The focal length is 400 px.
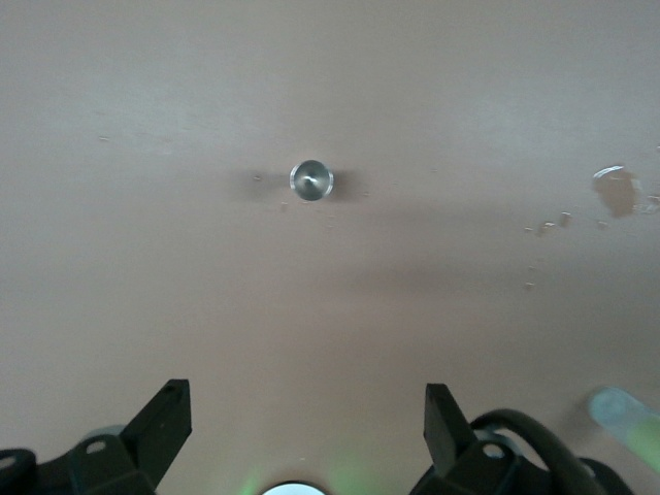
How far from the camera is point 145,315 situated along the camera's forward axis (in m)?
0.605

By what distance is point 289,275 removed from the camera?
0.607 m

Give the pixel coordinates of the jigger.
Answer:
(311, 182)

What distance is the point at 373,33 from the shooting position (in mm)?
541

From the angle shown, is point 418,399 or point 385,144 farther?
point 418,399

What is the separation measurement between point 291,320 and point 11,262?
41.3 centimetres

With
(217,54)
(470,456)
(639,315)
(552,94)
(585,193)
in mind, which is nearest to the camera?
(470,456)

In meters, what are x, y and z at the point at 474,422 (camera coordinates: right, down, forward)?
(0.229, 0.275, 0.641)

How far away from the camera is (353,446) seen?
0.681m

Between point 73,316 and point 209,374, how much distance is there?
222 mm

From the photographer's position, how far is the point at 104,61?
1.721 feet

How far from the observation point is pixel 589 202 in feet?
2.024

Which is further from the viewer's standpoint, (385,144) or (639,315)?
(639,315)

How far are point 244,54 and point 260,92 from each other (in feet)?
0.171

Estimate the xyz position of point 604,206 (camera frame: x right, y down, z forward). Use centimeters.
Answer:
(42.5, -7.1, 62.0)

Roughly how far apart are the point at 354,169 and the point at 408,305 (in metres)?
0.229

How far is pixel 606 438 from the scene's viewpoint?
0.716 metres

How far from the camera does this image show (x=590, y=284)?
64.8 centimetres
